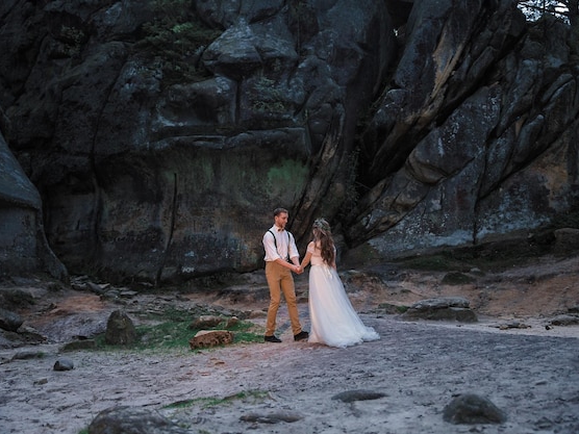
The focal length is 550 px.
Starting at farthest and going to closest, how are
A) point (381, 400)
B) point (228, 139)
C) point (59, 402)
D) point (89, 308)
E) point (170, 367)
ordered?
1. point (228, 139)
2. point (89, 308)
3. point (170, 367)
4. point (59, 402)
5. point (381, 400)

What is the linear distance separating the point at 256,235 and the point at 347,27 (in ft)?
27.8

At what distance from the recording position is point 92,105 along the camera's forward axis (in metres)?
18.7

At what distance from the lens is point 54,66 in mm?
20765

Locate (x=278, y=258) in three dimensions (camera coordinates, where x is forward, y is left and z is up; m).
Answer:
(8.48, 0.17, -0.64)

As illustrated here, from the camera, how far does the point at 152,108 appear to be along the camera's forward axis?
1820cm

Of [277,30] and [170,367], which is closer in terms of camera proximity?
[170,367]

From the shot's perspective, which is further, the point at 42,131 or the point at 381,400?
the point at 42,131

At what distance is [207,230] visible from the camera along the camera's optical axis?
59.3 ft

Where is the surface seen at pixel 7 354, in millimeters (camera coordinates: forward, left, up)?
(8969, 4597, -2243)

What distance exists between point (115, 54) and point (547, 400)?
1841cm

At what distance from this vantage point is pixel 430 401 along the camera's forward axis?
15.1ft

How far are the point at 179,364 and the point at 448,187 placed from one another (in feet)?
43.4

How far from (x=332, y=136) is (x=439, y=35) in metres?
5.36

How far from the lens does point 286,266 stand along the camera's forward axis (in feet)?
28.0

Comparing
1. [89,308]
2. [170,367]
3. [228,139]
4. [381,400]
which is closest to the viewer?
[381,400]

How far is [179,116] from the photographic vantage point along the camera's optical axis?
18094mm

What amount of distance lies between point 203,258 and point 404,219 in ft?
22.5

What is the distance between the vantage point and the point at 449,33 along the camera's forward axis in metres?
19.5

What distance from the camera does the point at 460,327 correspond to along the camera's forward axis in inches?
394

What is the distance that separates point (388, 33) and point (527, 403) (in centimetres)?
1938

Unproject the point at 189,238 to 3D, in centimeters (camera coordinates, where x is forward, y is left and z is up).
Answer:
(1802, 329, -72)
